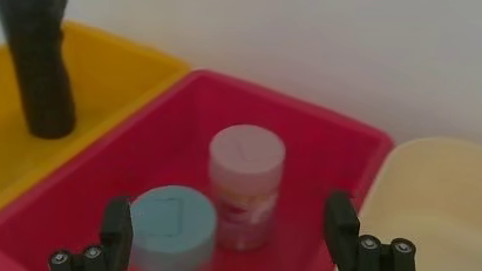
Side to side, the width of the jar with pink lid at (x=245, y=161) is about 4.4 centimeters.
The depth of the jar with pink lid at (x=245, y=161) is 30.0 centimeters.
